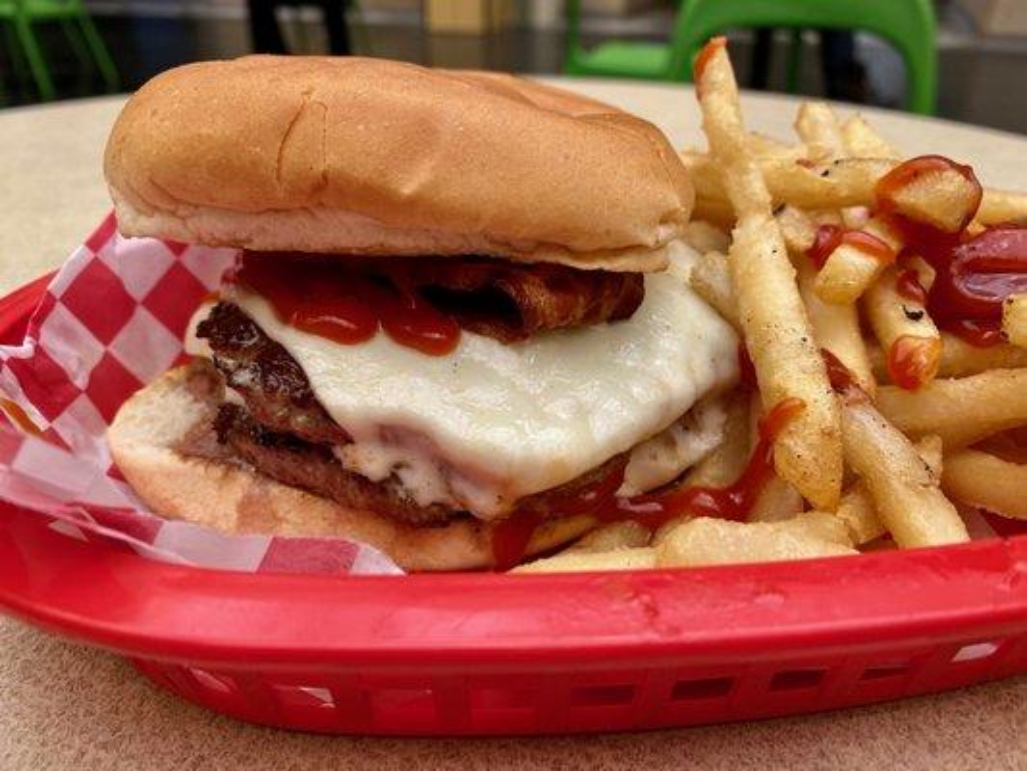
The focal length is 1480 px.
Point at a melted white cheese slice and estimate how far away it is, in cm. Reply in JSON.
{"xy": [513, 398], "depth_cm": 27.0}
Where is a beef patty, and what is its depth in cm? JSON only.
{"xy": [313, 434], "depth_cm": 27.3}
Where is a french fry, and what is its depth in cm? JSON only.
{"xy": [769, 297], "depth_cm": 27.0}
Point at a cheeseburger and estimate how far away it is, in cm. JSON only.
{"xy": [417, 305], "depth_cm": 27.7}
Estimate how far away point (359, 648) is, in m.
0.21
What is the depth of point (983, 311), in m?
0.28
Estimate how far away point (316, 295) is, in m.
0.28
